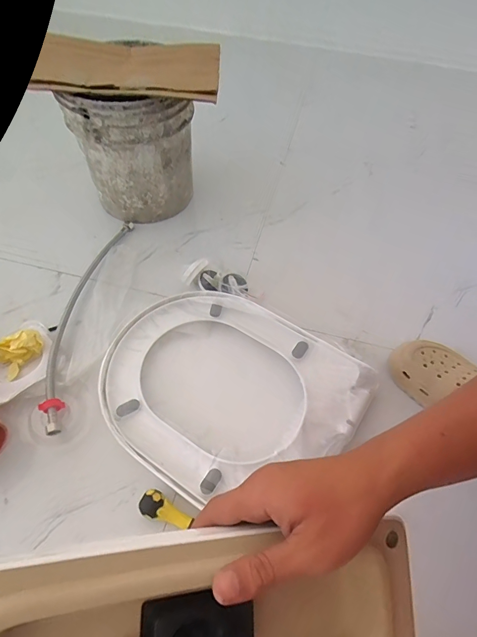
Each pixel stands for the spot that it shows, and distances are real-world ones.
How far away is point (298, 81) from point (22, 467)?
125.6 centimetres

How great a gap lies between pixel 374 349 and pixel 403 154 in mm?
811

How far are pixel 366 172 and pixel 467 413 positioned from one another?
804 millimetres

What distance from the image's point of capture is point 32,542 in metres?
0.493

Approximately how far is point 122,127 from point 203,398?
482 mm

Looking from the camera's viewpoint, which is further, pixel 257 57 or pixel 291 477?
pixel 257 57

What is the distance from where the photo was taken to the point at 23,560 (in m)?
0.220

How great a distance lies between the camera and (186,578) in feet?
0.791

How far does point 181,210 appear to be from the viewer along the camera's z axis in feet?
2.774

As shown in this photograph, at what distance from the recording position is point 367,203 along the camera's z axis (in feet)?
3.181

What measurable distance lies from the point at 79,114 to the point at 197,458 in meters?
0.597

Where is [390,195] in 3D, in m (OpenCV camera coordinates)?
(0.391, -0.317, 0.958)

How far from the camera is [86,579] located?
22.5cm

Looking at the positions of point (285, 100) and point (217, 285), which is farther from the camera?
point (285, 100)

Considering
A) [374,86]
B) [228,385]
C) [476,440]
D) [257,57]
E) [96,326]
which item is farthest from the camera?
[257,57]

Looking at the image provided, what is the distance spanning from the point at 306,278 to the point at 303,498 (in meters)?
0.787

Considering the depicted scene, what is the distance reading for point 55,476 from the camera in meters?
0.546

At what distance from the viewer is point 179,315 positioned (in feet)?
2.203

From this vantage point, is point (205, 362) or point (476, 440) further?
point (205, 362)

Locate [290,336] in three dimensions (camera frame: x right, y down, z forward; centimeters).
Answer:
(9.1, 3.2, 65.1)

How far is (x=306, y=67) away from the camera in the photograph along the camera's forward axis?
3.719ft

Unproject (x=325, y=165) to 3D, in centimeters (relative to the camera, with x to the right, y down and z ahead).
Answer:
(33.2, -58.4, 141.7)

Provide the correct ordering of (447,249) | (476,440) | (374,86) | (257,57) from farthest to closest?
1. (257,57)
2. (374,86)
3. (447,249)
4. (476,440)
